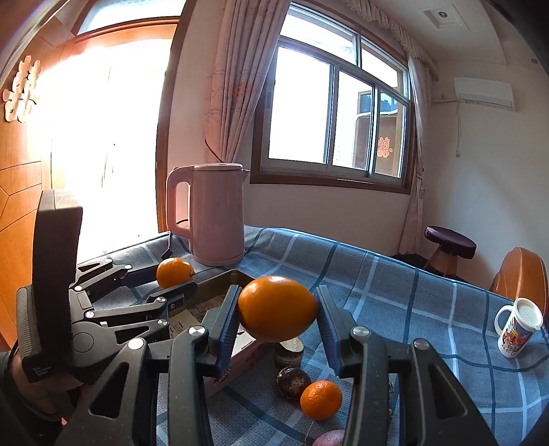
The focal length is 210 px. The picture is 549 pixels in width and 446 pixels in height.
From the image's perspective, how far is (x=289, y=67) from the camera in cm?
110.7

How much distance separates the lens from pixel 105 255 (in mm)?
381

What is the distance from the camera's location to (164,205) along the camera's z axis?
1047mm

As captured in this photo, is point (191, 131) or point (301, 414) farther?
point (191, 131)

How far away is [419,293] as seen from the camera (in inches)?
13.98

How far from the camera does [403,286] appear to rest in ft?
1.238

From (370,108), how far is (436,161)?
1.093 meters

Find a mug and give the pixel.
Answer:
[517,327]

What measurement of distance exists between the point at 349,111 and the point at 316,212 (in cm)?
92.3

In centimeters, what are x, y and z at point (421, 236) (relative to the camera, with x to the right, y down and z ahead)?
(171.9, -0.2, 207.4)

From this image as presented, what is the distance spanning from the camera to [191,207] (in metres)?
0.449

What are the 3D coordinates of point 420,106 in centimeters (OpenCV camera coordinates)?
(150.4, -136.5, 150.3)

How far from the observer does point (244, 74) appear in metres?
0.846

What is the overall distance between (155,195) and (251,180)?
22.30 inches

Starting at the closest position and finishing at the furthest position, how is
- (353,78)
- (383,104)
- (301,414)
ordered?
(301,414)
(353,78)
(383,104)

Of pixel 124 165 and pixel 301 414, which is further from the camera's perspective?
pixel 124 165

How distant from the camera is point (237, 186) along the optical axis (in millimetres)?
452

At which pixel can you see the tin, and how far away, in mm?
(223,279), 366 mm

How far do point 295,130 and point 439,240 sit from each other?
158.2cm
